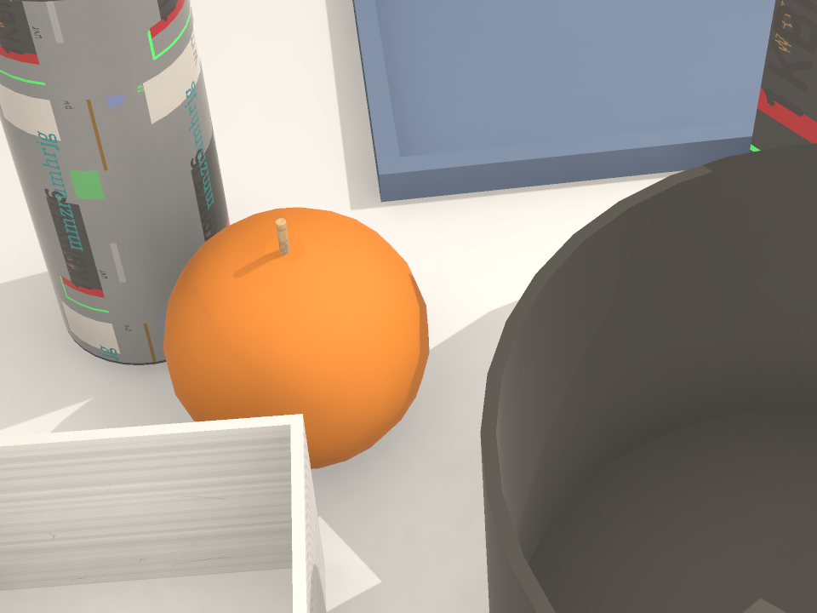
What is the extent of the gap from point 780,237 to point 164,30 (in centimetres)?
15.5

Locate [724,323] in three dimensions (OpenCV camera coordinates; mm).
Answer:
(80, 4, 372)

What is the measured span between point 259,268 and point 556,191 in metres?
0.14

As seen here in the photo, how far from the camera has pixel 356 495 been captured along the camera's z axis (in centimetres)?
39.2

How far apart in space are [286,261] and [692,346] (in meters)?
0.10

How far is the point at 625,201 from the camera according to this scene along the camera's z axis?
0.33 metres

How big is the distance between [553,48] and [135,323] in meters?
0.19

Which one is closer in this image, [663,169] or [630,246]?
[630,246]

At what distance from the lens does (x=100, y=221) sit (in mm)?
380

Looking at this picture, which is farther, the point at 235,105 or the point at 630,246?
the point at 235,105

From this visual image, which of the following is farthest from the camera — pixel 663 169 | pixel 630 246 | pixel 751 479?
pixel 663 169

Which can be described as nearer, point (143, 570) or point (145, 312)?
point (143, 570)

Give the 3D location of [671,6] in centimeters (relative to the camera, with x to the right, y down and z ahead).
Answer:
(9.4, -10.8, 52.9)

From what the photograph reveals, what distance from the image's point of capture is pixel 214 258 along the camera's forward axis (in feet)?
1.22

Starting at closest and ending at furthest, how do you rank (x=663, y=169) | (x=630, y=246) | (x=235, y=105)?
(x=630, y=246)
(x=663, y=169)
(x=235, y=105)

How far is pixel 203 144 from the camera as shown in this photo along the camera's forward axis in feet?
1.27

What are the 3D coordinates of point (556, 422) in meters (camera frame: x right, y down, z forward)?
(0.035, 0.028, 0.352)

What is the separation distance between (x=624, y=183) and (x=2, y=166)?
0.671ft

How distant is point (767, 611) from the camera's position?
1.178 feet

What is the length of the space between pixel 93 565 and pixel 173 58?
12.7cm

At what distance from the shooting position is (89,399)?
41.9cm

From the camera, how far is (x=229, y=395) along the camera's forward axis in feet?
1.18

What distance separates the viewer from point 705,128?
47.0 centimetres
